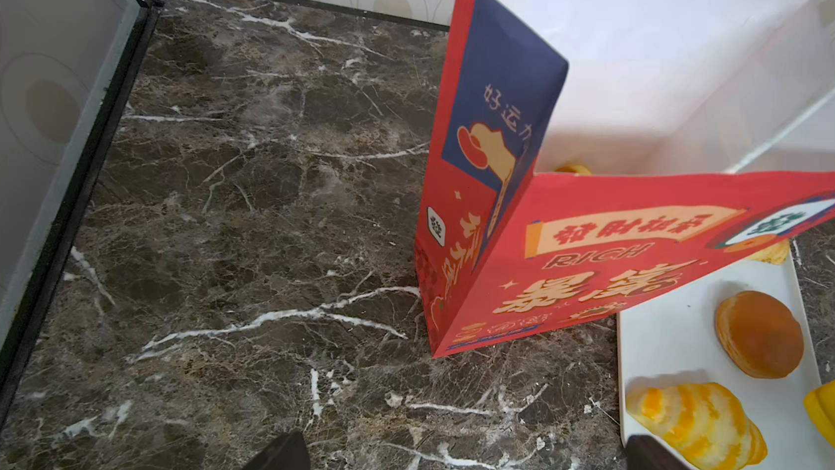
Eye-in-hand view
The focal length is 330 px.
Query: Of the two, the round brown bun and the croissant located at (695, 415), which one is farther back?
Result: The round brown bun.
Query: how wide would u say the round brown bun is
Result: Roughly 84 millimeters.
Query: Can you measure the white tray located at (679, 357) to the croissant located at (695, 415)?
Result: Roughly 77 millimeters.
